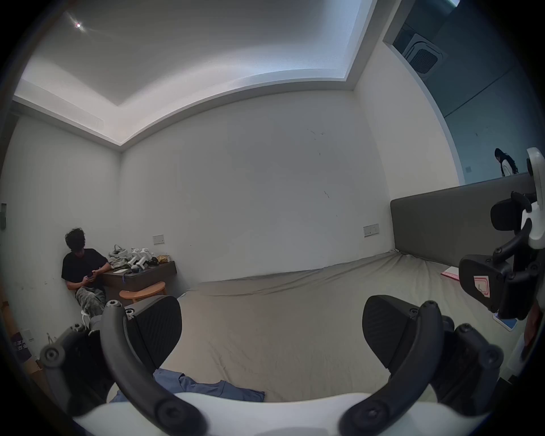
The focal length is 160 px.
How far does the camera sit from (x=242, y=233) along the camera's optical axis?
4.653 ft

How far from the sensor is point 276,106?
4.651ft

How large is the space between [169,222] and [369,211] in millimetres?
2004

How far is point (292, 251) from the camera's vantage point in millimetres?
1386

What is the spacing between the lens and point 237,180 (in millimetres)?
1427

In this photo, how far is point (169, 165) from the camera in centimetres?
148.5

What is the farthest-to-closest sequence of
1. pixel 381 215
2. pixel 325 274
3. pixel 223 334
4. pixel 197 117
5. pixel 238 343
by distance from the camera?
pixel 197 117, pixel 381 215, pixel 325 274, pixel 223 334, pixel 238 343

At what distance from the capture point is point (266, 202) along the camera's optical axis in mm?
1407

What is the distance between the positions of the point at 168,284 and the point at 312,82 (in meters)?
2.712

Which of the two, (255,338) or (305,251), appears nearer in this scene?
(255,338)

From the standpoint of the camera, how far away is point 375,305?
0.230 ft

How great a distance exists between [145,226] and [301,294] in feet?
5.915

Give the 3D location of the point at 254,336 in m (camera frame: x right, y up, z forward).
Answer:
(-0.084, -0.525, 0.595)

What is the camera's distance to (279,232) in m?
1.396

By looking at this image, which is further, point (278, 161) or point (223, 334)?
point (278, 161)

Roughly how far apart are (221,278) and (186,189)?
943mm

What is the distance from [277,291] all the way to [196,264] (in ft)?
2.938

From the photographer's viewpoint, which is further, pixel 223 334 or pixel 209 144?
pixel 209 144

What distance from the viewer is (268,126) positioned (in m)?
1.417

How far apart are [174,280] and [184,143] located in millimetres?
1499

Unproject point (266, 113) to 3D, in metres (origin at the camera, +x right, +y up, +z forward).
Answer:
(-0.067, 1.069, 1.423)

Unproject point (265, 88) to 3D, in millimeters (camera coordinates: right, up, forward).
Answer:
(-75, 1366, 1336)

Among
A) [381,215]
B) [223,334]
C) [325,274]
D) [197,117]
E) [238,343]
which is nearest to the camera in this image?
[238,343]
